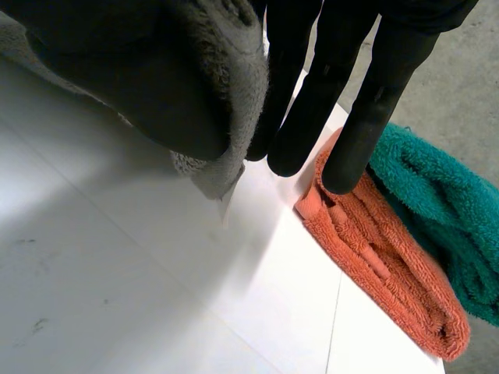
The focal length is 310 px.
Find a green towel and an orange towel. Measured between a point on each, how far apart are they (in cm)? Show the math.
Green towel: at (447, 206), depth ≈ 20.4 cm
Orange towel: at (355, 226), depth ≈ 25.4 cm
Gap across the image ≈ 4.9 cm
Depth gap = 25.4 - 20.4 = 5.0 cm
Distance = √(gap across the image² + depth gap²) = √(4.9² + 5.0²) = 7.0 cm
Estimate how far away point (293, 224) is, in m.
0.251
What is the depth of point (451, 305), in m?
0.233
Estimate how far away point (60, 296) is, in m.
0.121
